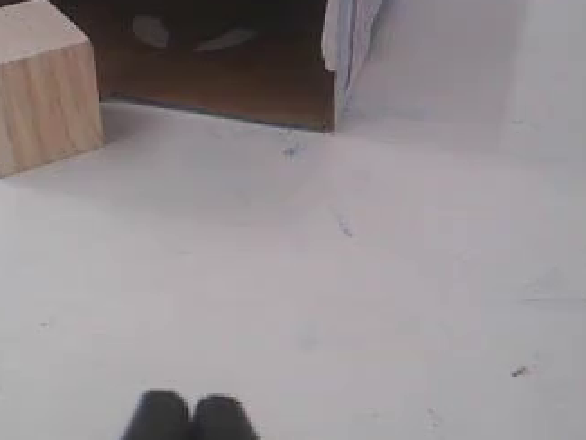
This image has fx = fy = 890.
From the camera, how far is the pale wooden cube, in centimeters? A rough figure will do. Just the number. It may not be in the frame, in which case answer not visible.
41
